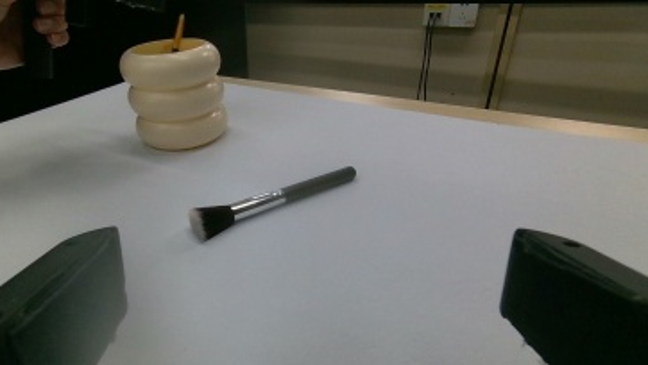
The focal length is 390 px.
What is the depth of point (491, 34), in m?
1.291
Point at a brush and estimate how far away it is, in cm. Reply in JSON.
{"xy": [271, 203], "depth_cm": 30.7}
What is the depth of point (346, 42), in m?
1.516
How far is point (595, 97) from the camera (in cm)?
123.6
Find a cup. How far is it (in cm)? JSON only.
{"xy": [174, 95], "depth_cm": 38.2}
